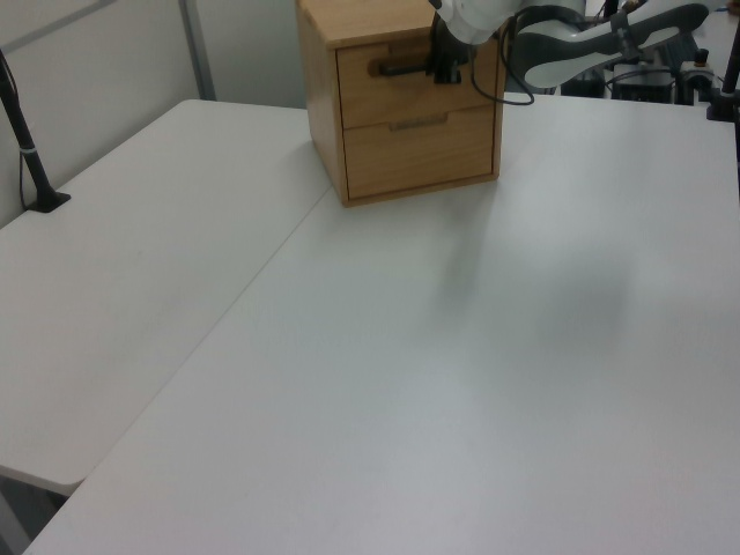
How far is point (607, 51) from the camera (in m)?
0.950
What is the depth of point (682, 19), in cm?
89.1
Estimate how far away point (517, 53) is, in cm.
100.0
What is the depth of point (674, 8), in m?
0.884
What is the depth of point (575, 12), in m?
0.982
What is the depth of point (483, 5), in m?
0.993
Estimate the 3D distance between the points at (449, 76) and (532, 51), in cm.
22.4
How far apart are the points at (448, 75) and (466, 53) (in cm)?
5.6
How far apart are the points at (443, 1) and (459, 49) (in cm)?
8.8
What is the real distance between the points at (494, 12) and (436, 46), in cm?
22.6
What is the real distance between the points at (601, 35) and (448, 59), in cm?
30.0
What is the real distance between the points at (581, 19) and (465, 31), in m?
0.170
